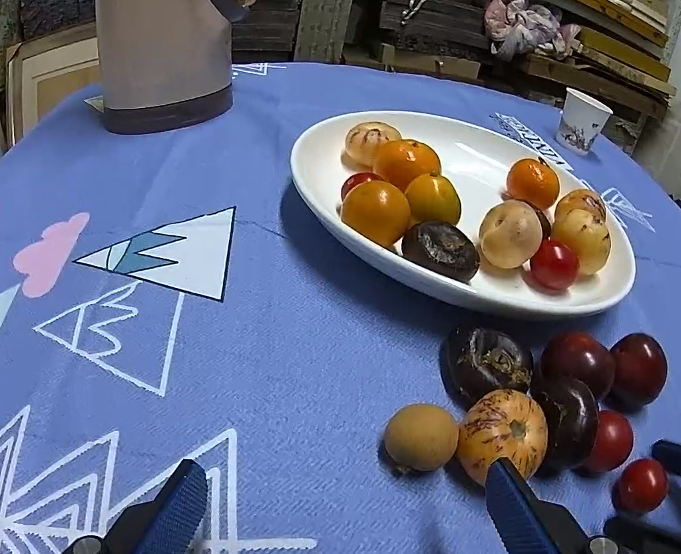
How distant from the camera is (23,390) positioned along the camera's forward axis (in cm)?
15.4

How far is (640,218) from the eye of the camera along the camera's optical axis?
384mm

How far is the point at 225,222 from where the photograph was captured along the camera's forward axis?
267 mm

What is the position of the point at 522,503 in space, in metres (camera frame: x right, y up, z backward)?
(0.043, -0.051, -0.079)

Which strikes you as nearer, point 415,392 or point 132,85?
point 415,392

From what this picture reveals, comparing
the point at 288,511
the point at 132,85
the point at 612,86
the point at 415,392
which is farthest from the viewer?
the point at 612,86

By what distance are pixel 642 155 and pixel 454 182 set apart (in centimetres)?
177.1

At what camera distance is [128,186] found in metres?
0.30

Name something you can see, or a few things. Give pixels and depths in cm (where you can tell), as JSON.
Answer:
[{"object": "striped orange fruit", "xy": [504, 433], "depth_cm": 13.7}, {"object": "paper cup", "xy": [583, 119], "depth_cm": 47.1}, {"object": "tan fruit", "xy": [421, 437], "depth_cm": 14.1}, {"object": "white plate", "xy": [479, 293], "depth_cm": 18.2}, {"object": "beige thermos jug", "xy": [164, 13]}]

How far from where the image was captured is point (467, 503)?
0.14m

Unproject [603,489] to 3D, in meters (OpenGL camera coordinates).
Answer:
(0.128, -0.096, -0.148)

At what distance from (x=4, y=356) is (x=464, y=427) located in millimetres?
236

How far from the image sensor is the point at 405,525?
0.438ft

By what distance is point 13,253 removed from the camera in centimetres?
22.7

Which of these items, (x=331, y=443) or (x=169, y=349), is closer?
(x=331, y=443)

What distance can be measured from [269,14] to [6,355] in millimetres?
1346

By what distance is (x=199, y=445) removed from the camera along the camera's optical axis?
150 millimetres

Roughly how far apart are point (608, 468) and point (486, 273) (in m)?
0.14
